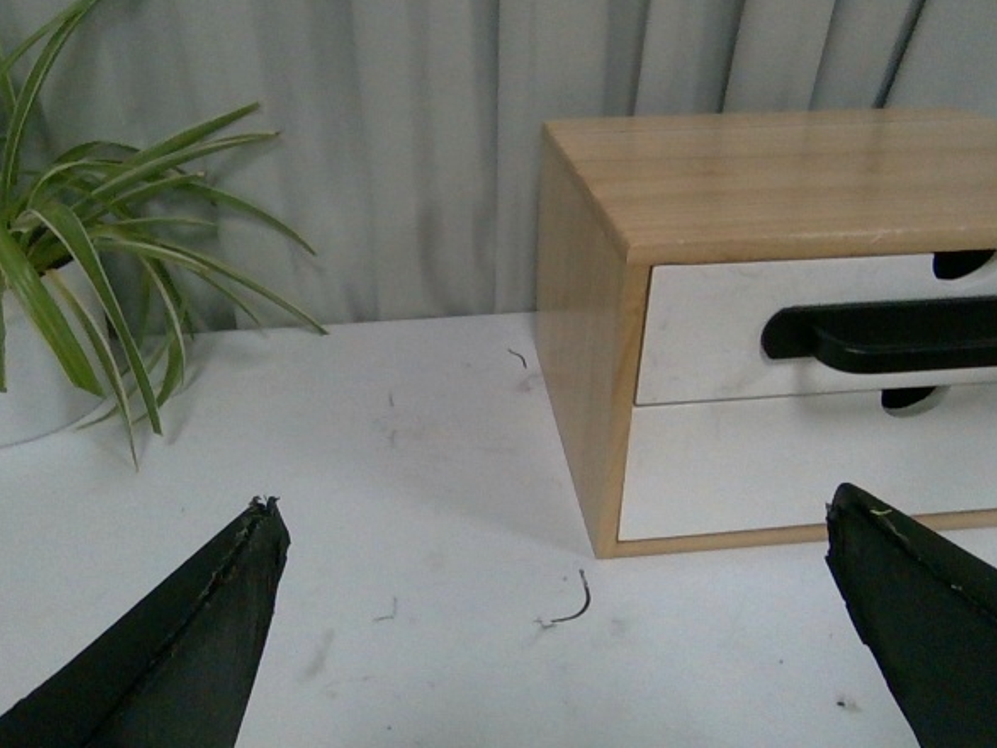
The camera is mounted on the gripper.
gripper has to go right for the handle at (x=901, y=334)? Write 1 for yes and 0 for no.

1

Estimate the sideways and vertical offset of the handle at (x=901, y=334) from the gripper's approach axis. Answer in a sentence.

It's 19.5 centimetres right and 8.5 centimetres down in the gripper's frame.

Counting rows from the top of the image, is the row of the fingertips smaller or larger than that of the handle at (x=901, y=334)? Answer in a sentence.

The row number is larger for the fingertips.

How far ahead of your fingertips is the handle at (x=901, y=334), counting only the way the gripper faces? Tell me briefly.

20.4 centimetres.

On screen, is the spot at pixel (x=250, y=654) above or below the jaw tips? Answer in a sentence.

The spot at pixel (x=250, y=654) appears below the jaw tips in the image.

